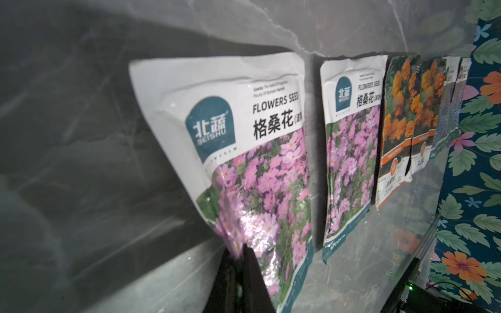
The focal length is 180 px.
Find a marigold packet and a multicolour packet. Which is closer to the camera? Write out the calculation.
Marigold packet: pixel (402, 83), depth ~ 21.1 cm
Multicolour packet: pixel (352, 78), depth ~ 14.2 cm
Depths: 14.2 < 21.1
Answer: multicolour packet
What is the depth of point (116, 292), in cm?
8.3
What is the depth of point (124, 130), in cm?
7.3
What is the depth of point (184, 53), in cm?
7.7
